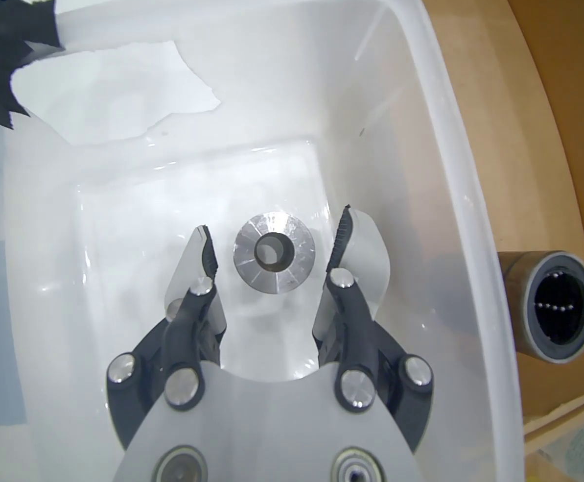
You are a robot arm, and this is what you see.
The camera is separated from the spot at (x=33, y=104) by 8cm.
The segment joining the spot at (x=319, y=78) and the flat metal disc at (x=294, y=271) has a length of 9cm.
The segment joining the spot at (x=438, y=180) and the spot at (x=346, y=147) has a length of 7cm.
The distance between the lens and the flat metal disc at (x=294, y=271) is 11cm.
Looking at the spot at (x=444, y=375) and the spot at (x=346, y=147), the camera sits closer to the spot at (x=444, y=375).
